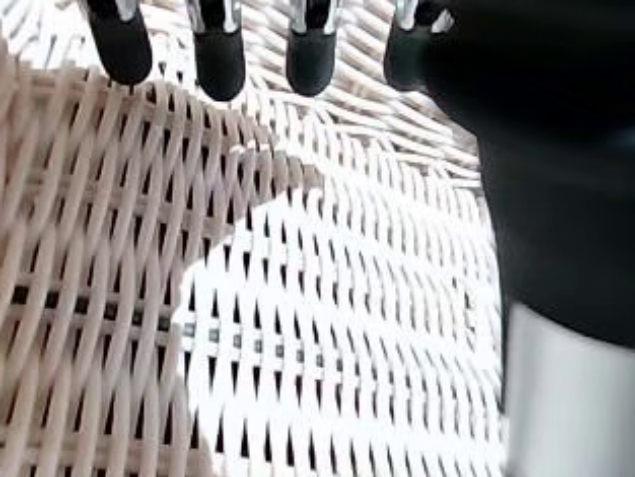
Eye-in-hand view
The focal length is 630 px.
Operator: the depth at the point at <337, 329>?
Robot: 171 millimetres.
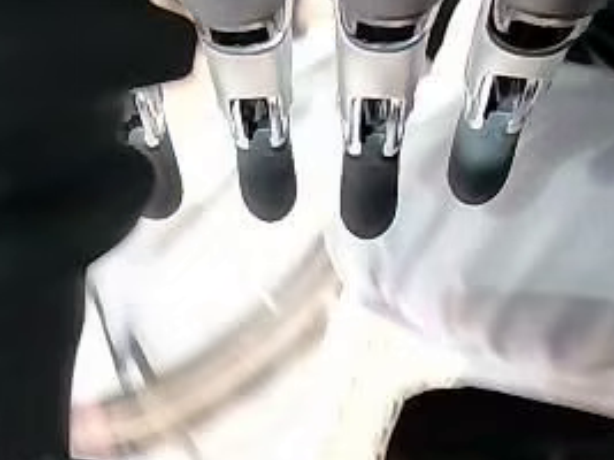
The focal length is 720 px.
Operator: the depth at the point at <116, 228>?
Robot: 67 millimetres.
